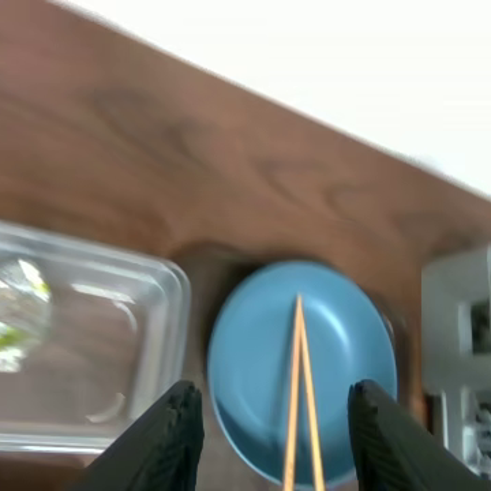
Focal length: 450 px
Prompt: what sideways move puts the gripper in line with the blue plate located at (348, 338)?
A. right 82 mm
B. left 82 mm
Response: A

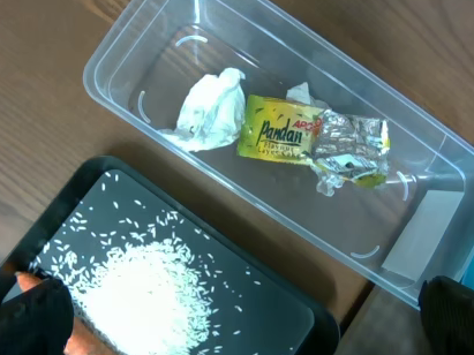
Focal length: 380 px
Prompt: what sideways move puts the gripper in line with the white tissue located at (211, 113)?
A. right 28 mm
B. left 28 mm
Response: B

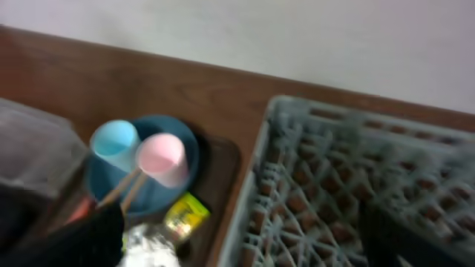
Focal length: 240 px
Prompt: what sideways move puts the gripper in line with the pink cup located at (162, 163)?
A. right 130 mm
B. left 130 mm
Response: B

